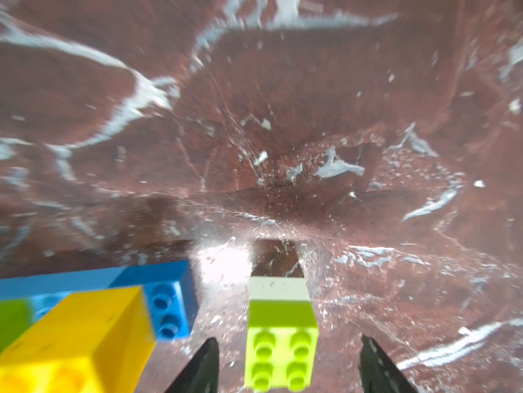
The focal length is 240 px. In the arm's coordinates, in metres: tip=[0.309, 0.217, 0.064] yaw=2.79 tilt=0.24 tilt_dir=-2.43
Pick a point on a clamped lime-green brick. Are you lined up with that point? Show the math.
Clamped lime-green brick: at (281, 326)
Where the gripper would land: (287, 322)
Offset right in the picture ≈ -0.003 m
Offset up in the picture ≈ 0.000 m
Picture right, in the arm's axes = (cos(yaw), sin(yaw)) = (cos(2.79), sin(2.79)) = (-0.939, 0.344)
Picture up, in the arm's axes = (-sin(yaw), cos(yaw)) = (-0.344, -0.939)
Move = offset right × picture right + offset up × picture up = -0.003 × (-0.939, 0.344) + 0.000 × (-0.344, -0.939) = (0.003, -0.001) m
Target = tip + move = (0.309, 0.217) + (0.003, -0.001) = (0.312, 0.216) m
Length of the move = √(0.003² + (-0.001)²) = 0.003 m
Lined up (within 0.02 m)? 0.003 < 0.02, so yes
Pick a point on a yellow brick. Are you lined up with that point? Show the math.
Yellow brick: at (59, 382)
Where the gripper would land: (287, 322)
Offset right in the picture ≈ -0.076 m
Offset up in the picture ≈ 0.004 m
Picture right, in the arm's axes = (cos(yaw), sin(yaw)) = (cos(2.79), sin(2.79)) = (-0.939, 0.344)
Picture up, in the arm's axes = (-sin(yaw), cos(yaw)) = (-0.344, -0.939)
Move = offset right × picture right + offset up × picture up = -0.076 × (-0.939, 0.344) + 0.004 × (-0.344, -0.939) = (0.070, -0.030) m
Target = tip + move = (0.309, 0.217) + (0.070, -0.030) = (0.379, 0.187) m
Length of the move = √(0.070² + (-0.030)²) = 0.076 m
Lined up (within 0.02 m)? 0.076 ≥ 0.02, so no
